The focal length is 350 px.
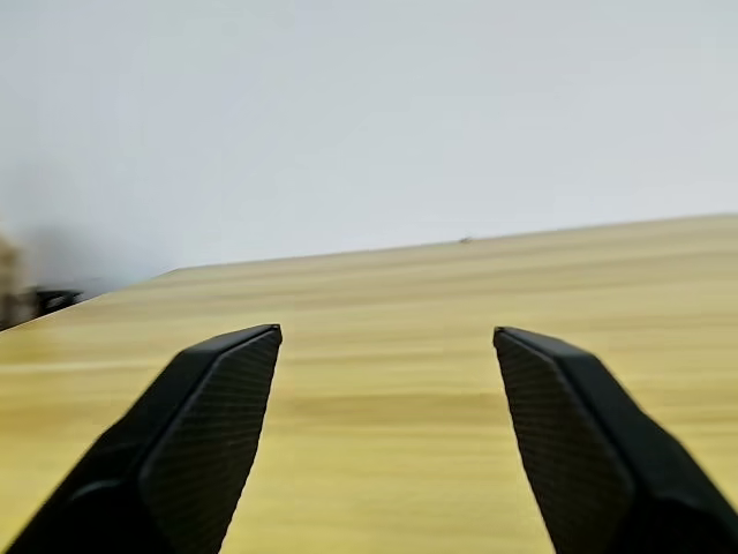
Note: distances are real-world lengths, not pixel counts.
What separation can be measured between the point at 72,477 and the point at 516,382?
0.282ft

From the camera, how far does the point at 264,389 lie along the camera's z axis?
3.61 inches

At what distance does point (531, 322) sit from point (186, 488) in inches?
12.87

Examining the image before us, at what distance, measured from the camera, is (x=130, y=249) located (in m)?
0.795

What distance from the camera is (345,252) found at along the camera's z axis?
72.1cm

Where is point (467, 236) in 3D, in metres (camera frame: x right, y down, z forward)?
(0.179, -0.124, 0.674)

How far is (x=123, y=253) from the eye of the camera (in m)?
0.800

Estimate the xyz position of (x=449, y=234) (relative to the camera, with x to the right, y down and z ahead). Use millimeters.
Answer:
(144, -127, 679)

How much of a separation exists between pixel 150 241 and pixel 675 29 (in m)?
1.024

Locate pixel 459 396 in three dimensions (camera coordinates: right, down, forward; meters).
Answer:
(0.058, 0.067, 0.241)

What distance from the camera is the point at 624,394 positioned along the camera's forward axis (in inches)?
2.35

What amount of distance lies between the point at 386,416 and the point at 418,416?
0.067 feet

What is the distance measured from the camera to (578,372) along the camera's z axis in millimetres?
64

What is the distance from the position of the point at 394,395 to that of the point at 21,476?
0.240 m

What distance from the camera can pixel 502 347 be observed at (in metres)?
0.096

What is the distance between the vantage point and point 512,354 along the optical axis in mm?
88

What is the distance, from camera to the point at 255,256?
29.75 inches

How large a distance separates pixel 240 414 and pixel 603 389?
0.238 ft
